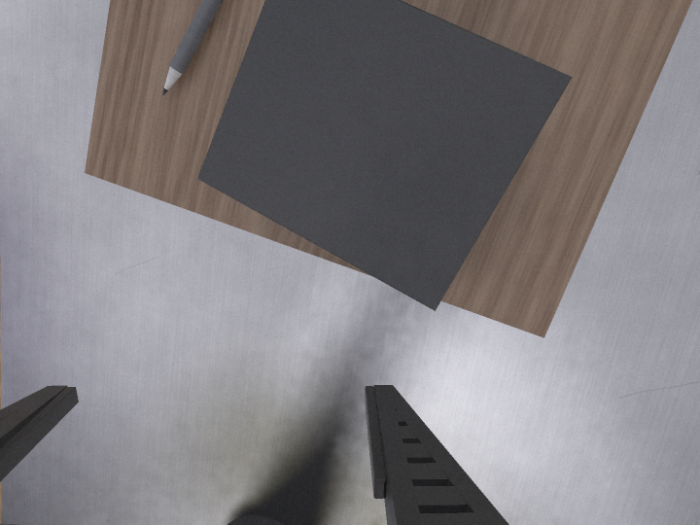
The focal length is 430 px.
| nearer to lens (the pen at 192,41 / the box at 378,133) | The box |
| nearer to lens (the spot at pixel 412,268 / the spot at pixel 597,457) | The spot at pixel 412,268 |
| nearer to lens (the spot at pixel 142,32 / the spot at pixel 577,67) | The spot at pixel 577,67 |
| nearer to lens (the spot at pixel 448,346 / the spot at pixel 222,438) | The spot at pixel 448,346 |
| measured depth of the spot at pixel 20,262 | 14.4 inches |
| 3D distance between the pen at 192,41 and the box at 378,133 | 6.9 inches |
